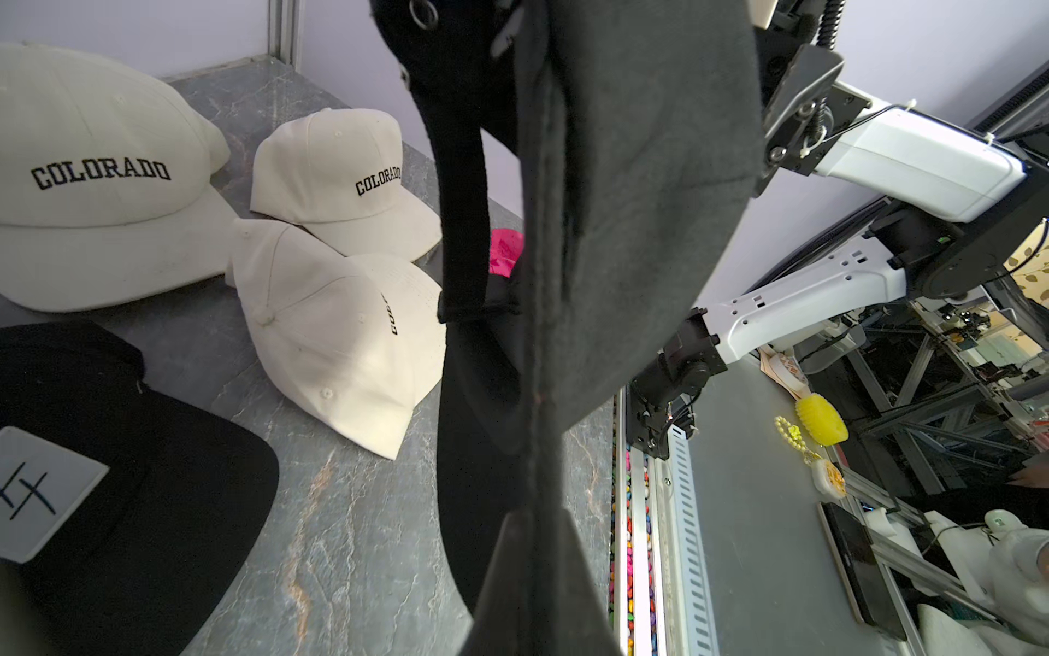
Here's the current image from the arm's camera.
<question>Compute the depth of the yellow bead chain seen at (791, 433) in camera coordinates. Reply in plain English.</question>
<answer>Looking through the camera, the yellow bead chain seen at (791, 433) is about 73.7 cm away.</answer>
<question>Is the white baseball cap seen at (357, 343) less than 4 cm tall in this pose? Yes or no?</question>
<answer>no</answer>
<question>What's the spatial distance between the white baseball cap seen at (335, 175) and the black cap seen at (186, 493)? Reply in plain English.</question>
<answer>The real-world distance between the white baseball cap seen at (335, 175) and the black cap seen at (186, 493) is approximately 33.8 cm.</answer>
